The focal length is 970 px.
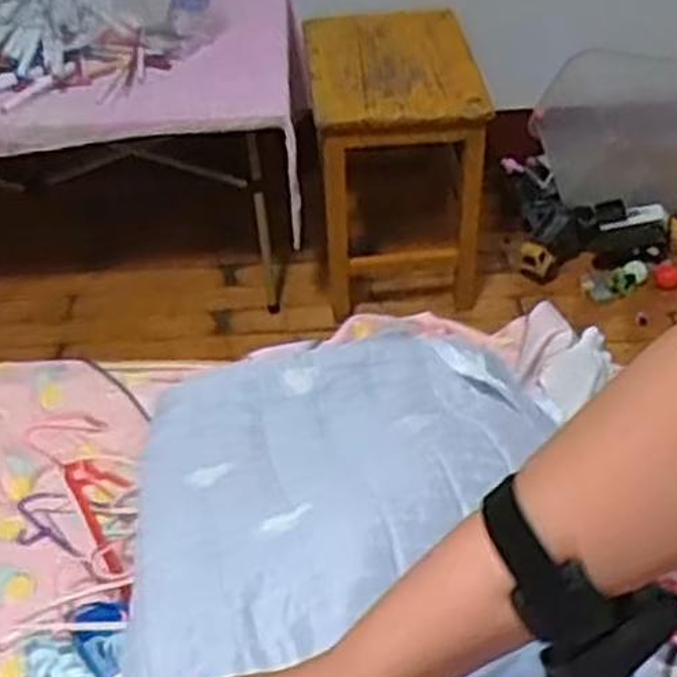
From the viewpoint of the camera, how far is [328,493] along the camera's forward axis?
79.2 centimetres

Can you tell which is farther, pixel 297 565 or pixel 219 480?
pixel 219 480

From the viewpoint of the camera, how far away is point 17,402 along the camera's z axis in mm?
1130

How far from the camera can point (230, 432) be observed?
3.221 ft

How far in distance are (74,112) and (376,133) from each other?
1.595ft

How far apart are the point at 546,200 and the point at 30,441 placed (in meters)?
1.290

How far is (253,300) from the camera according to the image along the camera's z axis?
198.9 cm

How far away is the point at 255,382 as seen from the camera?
1.045 m

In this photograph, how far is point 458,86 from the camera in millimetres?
1735

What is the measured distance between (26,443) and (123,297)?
82.5cm

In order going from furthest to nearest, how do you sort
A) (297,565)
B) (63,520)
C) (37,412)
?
(37,412)
(63,520)
(297,565)

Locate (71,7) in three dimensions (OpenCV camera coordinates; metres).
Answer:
(-0.433, -0.540, 1.608)

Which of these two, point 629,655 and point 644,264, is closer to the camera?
point 629,655

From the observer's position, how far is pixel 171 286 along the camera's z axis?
1964mm

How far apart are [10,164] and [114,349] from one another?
419mm

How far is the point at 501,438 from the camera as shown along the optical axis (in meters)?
0.867

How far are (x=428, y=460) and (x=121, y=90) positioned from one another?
0.999 m

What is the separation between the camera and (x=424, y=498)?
2.451 feet

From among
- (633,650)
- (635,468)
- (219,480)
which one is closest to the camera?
(635,468)

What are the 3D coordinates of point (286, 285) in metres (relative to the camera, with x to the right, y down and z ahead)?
(-0.104, -0.109, 1.989)

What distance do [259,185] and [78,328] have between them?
1.397 feet

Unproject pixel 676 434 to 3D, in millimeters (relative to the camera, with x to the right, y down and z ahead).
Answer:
(138, 39, 392)

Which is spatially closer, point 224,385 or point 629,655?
point 629,655
